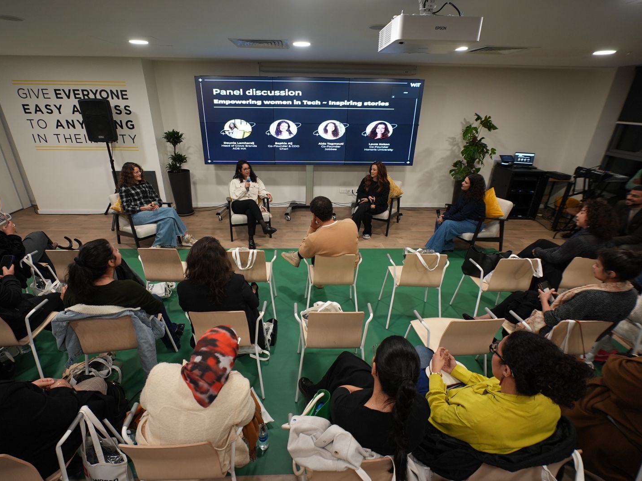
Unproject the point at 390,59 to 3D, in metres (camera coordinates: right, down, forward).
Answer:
(1.17, -3.07, 5.36)

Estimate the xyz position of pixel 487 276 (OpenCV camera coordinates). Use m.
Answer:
(1.72, 0.37, 3.32)

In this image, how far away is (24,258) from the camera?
2.69m

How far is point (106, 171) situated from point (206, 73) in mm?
2662

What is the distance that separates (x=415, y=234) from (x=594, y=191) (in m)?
3.25

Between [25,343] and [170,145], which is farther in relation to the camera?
[170,145]

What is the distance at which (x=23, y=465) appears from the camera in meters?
1.25

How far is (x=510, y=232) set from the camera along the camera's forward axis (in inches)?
231

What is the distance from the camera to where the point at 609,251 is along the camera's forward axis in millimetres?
2130

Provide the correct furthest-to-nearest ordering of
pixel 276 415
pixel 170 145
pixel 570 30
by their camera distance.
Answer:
pixel 170 145 > pixel 570 30 > pixel 276 415

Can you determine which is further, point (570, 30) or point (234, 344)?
point (570, 30)

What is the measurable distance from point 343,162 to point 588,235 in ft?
13.3

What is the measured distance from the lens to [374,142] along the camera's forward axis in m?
6.12

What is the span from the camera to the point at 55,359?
8.83 ft

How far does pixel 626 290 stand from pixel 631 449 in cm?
97

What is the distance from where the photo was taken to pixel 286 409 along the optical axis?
2355 mm

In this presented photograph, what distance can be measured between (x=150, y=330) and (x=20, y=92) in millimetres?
5859

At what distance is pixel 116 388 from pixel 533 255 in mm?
4099

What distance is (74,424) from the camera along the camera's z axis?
1465mm

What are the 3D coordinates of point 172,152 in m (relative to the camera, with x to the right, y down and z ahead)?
(-3.02, -1.78, 6.22)

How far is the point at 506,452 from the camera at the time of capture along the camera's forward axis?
4.73ft

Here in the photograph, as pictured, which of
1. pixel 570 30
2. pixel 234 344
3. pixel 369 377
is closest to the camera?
pixel 234 344

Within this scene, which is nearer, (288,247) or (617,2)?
(617,2)
